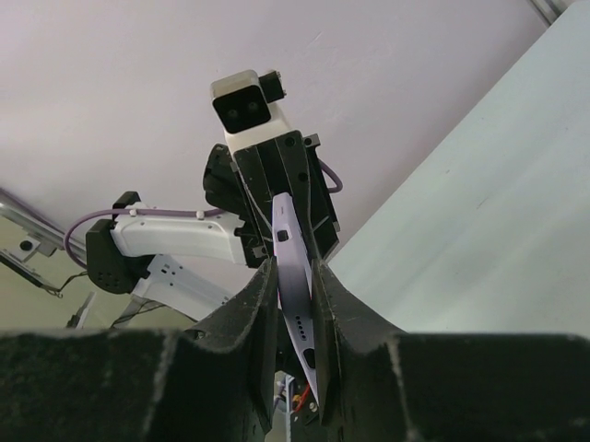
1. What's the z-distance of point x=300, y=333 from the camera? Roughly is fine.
14 centimeters.
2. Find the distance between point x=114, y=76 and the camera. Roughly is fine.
72 centimeters.
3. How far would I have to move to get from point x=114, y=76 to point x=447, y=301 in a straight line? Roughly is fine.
74 centimeters.
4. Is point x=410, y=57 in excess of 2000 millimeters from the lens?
Nope.
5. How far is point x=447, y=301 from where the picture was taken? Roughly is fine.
49 centimeters.
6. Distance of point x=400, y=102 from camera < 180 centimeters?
Yep.
